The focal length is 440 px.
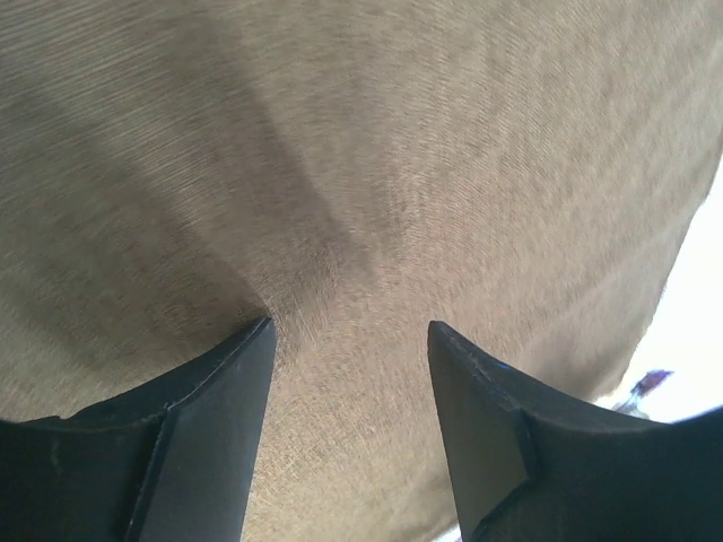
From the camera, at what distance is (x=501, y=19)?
0.136 m

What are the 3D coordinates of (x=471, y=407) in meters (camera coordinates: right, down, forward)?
(0.025, 0.028, 0.094)

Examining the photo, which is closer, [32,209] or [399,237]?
[32,209]

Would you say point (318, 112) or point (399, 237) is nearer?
point (318, 112)

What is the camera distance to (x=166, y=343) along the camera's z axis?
133mm

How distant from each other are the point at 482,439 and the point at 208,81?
9.9 centimetres

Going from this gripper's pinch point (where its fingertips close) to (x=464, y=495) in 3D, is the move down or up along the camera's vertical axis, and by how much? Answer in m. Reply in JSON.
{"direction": "down", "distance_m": 0.033}

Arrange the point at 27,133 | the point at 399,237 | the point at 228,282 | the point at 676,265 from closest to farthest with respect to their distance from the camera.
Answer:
the point at 27,133
the point at 228,282
the point at 399,237
the point at 676,265

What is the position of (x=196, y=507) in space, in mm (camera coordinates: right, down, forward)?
(-29, 42, 80)

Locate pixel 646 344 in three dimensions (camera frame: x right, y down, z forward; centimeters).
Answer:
(29.6, 7.0, 44.0)

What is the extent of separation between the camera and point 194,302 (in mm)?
131

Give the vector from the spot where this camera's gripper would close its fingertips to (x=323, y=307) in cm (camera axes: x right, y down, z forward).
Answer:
(-0.9, -0.6, 1.2)

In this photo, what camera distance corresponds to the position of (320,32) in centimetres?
11.0

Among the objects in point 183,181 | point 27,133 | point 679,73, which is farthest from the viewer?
point 679,73

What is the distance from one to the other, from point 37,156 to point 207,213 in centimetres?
3.9

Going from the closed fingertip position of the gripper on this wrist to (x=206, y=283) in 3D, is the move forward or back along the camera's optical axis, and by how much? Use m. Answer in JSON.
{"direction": "back", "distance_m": 0.020}

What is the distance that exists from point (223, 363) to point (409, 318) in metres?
0.107

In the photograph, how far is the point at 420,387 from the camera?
232 mm

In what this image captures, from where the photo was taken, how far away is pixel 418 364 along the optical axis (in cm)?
21.8

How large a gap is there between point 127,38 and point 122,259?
0.169ft

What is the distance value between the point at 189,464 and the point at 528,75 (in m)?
0.157

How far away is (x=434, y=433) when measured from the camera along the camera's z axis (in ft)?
0.897

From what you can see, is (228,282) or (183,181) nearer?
(183,181)

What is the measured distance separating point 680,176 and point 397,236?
0.218 m

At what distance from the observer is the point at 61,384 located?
122 millimetres

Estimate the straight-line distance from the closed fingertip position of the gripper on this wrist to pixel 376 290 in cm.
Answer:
2.7

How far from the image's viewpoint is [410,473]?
0.943 feet
